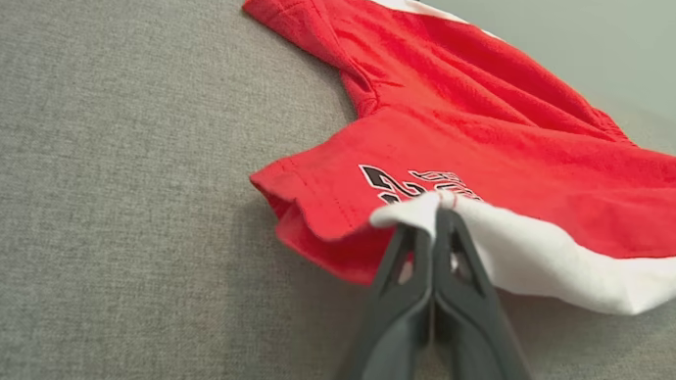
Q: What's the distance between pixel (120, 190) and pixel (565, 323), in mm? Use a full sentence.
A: distance from pixel (120, 190) to pixel (565, 323) is roughly 213 mm
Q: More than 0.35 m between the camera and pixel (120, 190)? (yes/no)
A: No
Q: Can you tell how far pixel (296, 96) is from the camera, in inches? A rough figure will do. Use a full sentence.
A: The camera sees pixel (296, 96) at a depth of 11 in.
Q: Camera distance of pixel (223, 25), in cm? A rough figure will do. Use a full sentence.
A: The depth of pixel (223, 25) is 30 cm.
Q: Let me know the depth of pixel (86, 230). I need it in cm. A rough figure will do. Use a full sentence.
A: From where the picture was taken, pixel (86, 230) is about 18 cm away.
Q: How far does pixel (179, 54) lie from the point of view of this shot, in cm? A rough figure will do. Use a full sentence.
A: Measured from the camera, pixel (179, 54) is 26 cm away.
